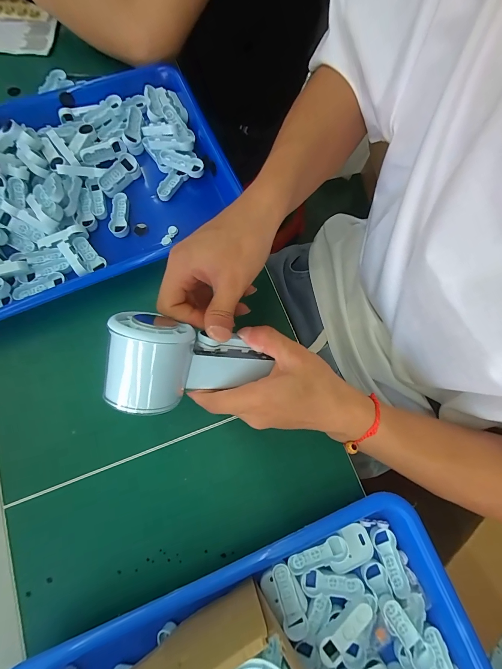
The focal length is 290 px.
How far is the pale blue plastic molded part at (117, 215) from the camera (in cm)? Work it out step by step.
Opposite edges: (118, 192), (118, 237)
Real size ≈ 4.9 cm
Apparent size = 237 − 192 = 45 px
Depth = focal length × real size / apparent size = 290 × 4.9 / 45 = 31.6 cm
